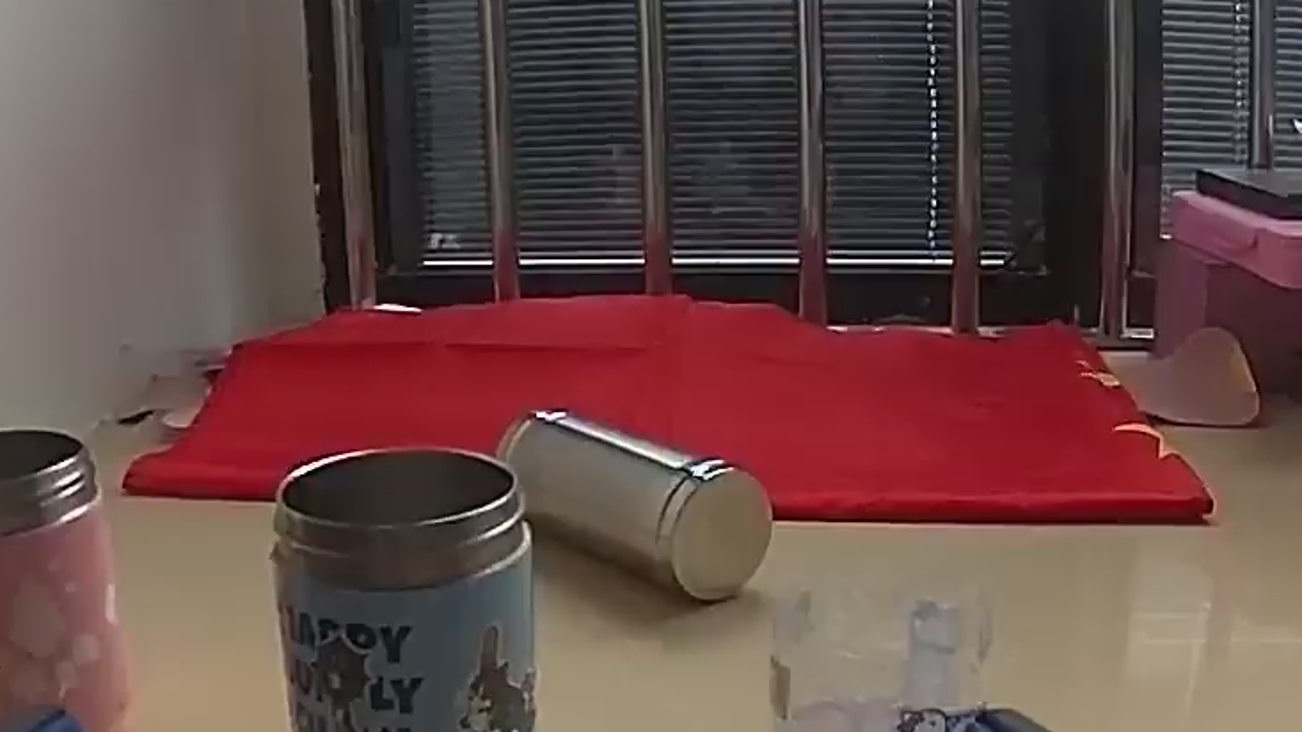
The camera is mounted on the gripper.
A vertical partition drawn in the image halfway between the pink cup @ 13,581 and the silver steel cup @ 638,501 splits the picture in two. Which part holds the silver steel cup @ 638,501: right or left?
Right
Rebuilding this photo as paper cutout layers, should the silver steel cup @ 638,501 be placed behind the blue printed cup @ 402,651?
Yes
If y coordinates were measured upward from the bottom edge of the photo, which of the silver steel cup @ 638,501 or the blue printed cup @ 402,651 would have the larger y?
The silver steel cup
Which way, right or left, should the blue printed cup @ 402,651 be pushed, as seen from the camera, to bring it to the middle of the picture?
Right
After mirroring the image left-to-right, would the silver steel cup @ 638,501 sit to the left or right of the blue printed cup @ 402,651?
Left
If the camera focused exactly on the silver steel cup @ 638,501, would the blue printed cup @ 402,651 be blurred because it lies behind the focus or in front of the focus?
In front of the focus
